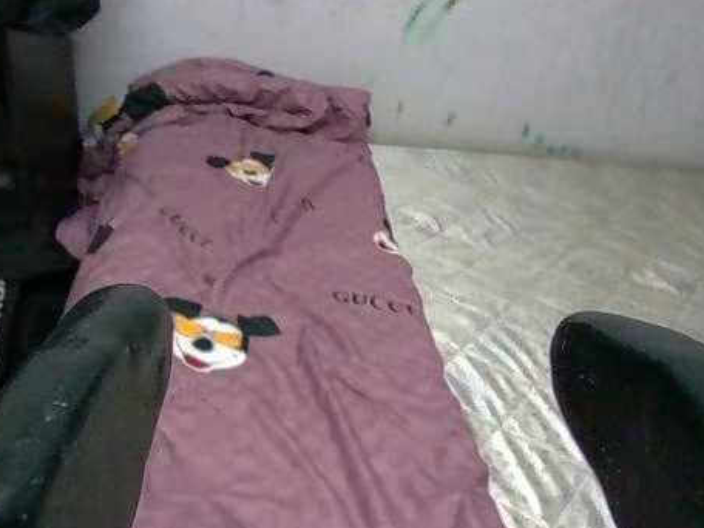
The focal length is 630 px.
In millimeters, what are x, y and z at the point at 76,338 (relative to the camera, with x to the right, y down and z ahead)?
(-35, 9, 77)

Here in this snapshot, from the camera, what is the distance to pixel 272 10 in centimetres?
123.9

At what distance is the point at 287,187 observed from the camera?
103.6 centimetres

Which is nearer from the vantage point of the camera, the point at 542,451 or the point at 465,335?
the point at 542,451

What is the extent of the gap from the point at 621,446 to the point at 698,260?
45.78 inches

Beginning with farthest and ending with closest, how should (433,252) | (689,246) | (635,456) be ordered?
(689,246) → (433,252) → (635,456)

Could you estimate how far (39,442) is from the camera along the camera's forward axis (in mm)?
59

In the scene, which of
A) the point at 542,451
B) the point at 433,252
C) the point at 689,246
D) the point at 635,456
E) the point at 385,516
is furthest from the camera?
the point at 689,246

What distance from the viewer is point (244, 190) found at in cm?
101.2

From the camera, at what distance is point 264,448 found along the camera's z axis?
564 mm

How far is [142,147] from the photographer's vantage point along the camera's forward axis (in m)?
1.112

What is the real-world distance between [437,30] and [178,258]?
80.2 cm

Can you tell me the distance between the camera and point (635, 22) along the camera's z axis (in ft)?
4.542

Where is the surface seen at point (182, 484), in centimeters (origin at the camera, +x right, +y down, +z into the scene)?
(-14.2, 18.4, 51.1)

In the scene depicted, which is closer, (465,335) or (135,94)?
(465,335)

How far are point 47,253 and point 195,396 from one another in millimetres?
520

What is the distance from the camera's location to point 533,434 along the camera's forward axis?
25.92 inches

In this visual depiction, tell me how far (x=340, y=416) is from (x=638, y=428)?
1.797 feet

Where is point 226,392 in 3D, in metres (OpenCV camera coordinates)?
(-0.127, 0.130, 0.622)

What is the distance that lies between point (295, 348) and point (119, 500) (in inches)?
24.68

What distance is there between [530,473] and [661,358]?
1.914 ft

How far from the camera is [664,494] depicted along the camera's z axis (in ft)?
0.241

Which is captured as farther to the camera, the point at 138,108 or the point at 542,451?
the point at 138,108
